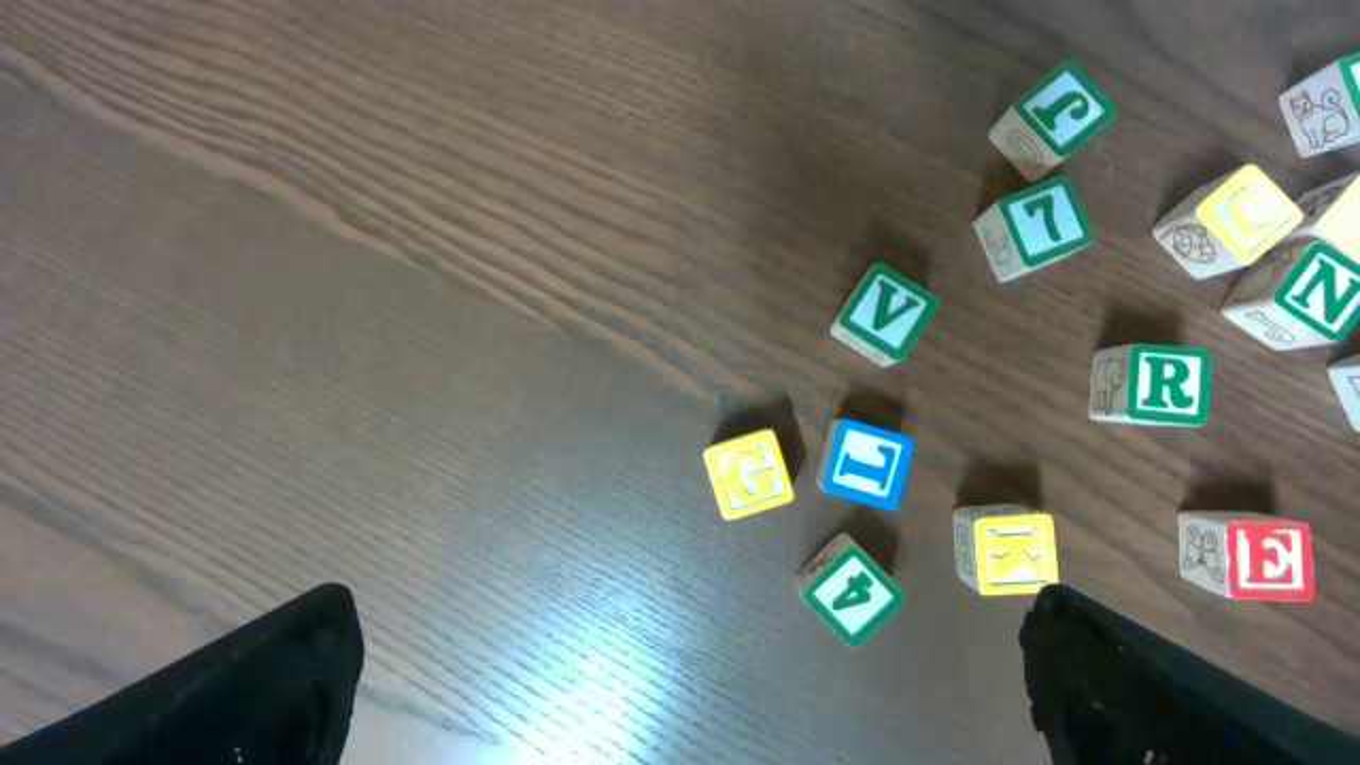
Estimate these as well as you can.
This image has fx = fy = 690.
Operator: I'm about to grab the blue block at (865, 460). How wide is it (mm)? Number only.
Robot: 32
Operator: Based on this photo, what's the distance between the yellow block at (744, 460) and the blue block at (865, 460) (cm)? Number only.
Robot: 4.7
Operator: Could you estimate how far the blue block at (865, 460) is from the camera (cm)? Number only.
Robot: 27.1
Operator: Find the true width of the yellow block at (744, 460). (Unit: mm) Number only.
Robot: 30
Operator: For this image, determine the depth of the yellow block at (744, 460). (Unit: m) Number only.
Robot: 0.276
